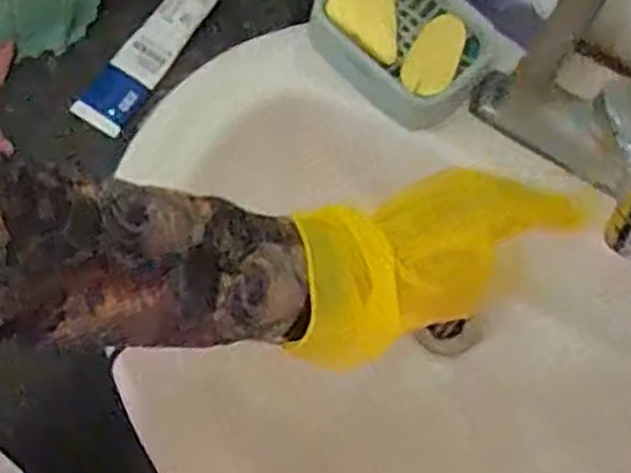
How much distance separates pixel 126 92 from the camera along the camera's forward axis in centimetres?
60.8

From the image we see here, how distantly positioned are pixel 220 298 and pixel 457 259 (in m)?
0.133

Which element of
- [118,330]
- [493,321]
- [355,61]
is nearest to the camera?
[118,330]

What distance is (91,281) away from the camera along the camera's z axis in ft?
1.167

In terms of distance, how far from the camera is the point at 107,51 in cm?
62.1

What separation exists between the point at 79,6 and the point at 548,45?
1.114ft

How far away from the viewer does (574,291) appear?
2.117 ft

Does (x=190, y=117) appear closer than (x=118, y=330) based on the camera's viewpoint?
No

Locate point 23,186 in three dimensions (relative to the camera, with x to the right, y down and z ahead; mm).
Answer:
(-123, -21, 338)

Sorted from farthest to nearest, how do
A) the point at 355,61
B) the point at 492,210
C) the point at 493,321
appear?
the point at 493,321 → the point at 355,61 → the point at 492,210

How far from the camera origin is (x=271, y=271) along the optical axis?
1.322ft

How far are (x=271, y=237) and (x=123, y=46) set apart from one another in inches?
11.08

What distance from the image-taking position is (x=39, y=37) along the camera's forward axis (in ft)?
1.995

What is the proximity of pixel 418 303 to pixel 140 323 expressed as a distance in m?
0.148

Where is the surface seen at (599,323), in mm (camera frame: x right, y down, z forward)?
(209, 64, 633)

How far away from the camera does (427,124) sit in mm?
602

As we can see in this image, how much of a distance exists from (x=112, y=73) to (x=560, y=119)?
0.326 meters

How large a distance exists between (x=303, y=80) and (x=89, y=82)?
165mm

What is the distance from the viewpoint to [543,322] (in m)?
0.651

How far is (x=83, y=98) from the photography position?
1.990ft

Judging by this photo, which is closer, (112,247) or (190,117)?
(112,247)

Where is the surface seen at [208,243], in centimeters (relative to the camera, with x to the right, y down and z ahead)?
(-5.1, 0.3, 38.6)
